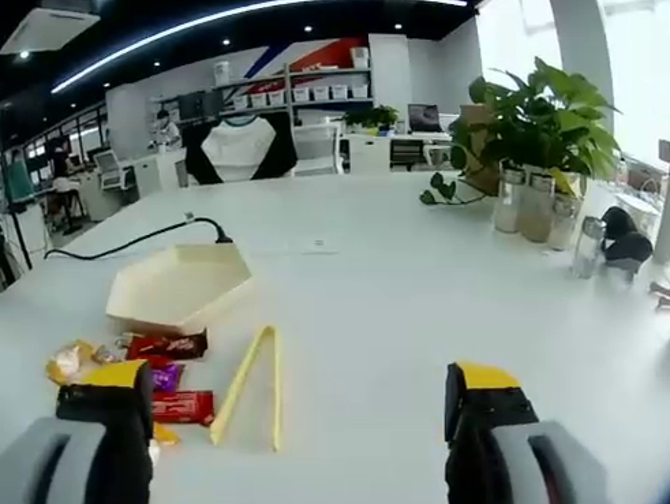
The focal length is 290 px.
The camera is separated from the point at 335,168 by 237.6 cm.
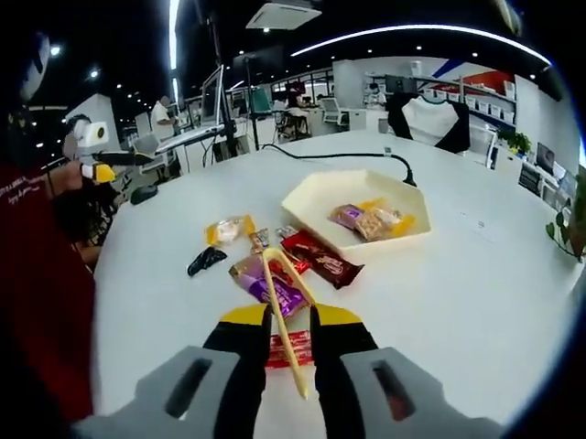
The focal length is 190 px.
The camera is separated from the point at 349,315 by 8.8 cm.
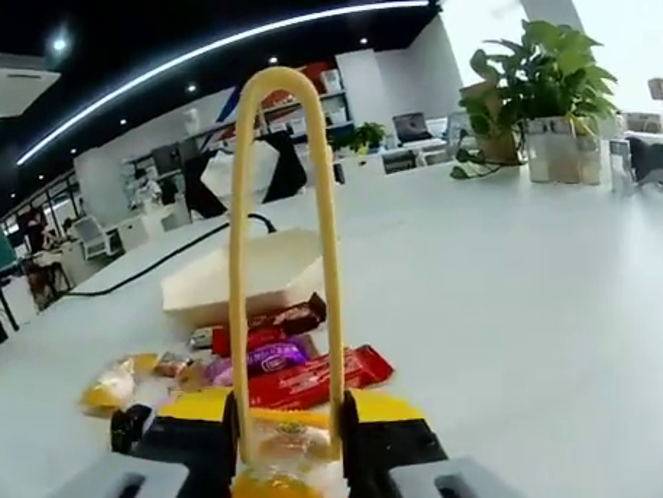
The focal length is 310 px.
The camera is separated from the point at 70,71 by 206.3 cm.
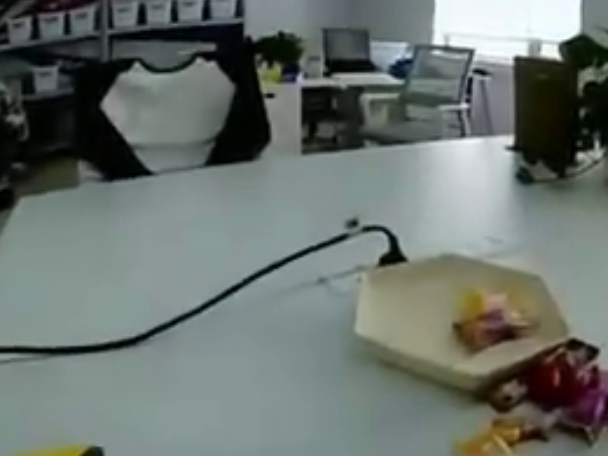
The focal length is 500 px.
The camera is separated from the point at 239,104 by 114.3 cm.
